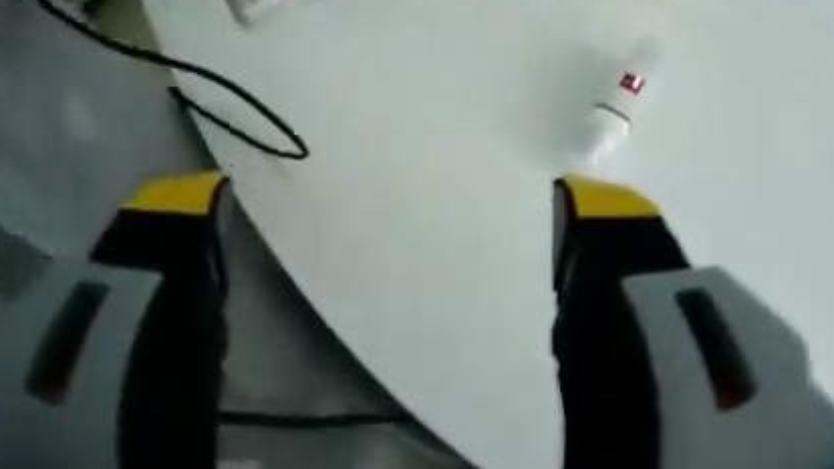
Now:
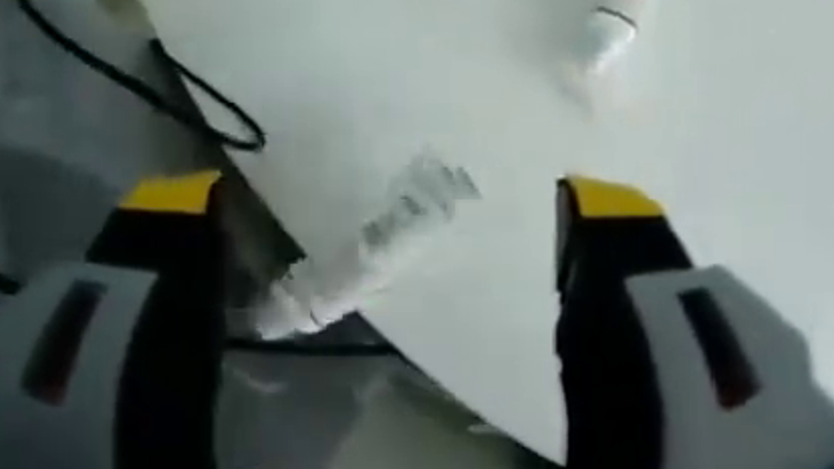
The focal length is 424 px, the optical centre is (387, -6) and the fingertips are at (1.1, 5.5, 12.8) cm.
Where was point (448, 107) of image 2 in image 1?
[452, 188]
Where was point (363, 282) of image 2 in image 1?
[360, 319]
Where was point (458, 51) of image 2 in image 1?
[466, 136]
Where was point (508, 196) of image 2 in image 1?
[502, 268]
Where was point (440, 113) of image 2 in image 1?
[444, 193]
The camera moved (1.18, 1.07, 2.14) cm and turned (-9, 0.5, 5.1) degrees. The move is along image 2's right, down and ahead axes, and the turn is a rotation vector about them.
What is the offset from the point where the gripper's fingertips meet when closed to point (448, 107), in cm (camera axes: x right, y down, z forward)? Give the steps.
Same point in image 1: (452, 188)
Lens distortion: too large to triangulate
Depth ~ 21.8 cm
Right of the camera ~ 3.2 cm
Down from the camera ~ 6.0 cm
From the fingertips = (right, down, depth) - fingertips = (3.2, 6.0, 21.8) - (1.1, 5.5, 12.8) = (2.1, 0.5, 9.0) cm
Is that point where the fingertips would close? no
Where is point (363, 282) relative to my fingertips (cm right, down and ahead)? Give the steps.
Same point in image 1: (360, 319)
Lens distortion: too large to triangulate
Depth ~ 15.5 cm
Right of the camera ~ -1.0 cm
Down from the camera ~ 12.7 cm
From the fingertips = (right, down, depth) - fingertips = (-1.0, 12.7, 15.5) - (1.1, 5.5, 12.8) = (-2.1, 7.2, 2.7) cm
Is that point where the fingertips would close? no
